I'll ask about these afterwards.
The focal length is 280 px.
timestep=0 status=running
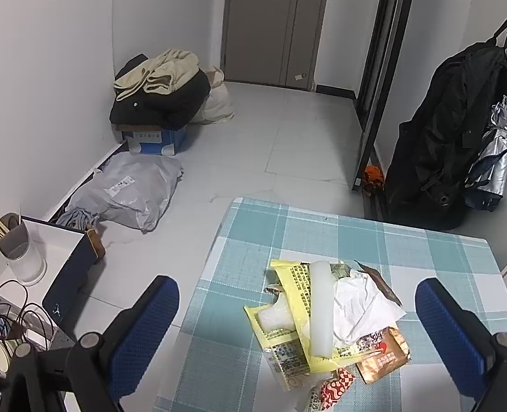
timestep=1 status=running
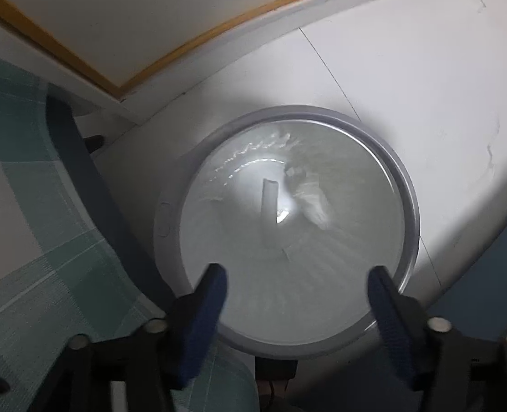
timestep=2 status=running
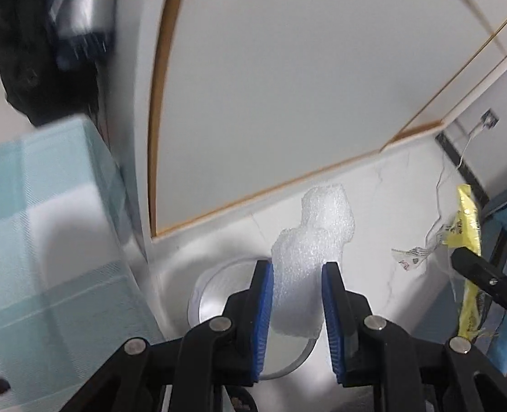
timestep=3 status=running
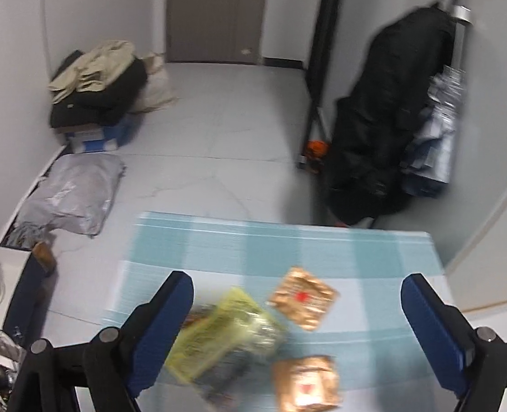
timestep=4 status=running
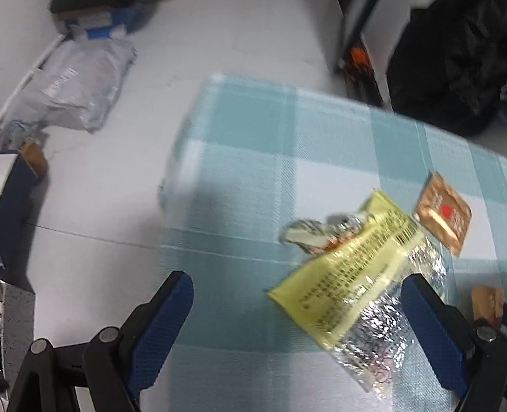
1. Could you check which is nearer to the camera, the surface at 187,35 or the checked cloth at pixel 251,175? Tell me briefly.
The checked cloth at pixel 251,175, I think.
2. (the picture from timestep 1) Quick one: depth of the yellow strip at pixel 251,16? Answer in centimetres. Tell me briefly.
Maybe 24.4 centimeters.
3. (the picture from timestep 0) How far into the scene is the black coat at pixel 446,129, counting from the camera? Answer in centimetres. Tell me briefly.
That's 36.0 centimeters.
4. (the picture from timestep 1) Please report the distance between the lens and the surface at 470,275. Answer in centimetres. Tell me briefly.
About 36.1 centimeters.
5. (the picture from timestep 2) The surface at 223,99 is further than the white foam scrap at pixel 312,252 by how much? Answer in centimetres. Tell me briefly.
It's 10.8 centimeters deeper.
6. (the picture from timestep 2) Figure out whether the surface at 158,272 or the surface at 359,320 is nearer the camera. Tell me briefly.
The surface at 359,320, by the look of it.
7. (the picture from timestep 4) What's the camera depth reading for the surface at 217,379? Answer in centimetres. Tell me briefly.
Maybe 12.1 centimeters.
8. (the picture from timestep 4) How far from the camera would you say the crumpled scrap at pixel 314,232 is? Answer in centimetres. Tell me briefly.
15.0 centimeters or so.
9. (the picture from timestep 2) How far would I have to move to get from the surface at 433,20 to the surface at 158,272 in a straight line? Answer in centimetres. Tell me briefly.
62.0 centimeters
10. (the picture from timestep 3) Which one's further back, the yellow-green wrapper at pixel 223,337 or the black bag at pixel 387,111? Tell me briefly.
I'd go with the black bag.
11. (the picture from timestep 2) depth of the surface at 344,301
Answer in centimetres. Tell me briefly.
Looks like 8.7 centimeters.
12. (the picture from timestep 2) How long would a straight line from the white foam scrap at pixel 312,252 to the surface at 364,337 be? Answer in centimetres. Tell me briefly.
It's about 6.6 centimeters.
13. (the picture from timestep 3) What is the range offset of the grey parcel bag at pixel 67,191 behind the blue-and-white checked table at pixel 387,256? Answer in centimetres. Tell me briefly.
I'd say 40.0 centimeters.
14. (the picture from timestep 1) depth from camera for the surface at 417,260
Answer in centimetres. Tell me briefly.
It's 38.7 centimeters away.
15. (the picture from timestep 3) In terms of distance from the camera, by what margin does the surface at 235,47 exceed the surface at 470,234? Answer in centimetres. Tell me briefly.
About 153.7 centimeters further away.
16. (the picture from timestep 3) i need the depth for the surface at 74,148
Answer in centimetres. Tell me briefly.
Somewhere near 101.3 centimeters.
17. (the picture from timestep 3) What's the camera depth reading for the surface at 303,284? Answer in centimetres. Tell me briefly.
Depth: 28.0 centimeters.
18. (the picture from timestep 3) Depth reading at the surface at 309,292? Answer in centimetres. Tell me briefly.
Looks like 27.5 centimeters.
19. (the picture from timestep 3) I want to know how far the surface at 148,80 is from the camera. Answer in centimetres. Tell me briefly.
Depth: 116.3 centimeters.
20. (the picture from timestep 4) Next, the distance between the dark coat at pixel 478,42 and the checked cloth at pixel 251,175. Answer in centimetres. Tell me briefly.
35.3 centimeters or so.
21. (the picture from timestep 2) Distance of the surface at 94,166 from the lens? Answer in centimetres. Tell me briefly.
That's 20.1 centimeters.
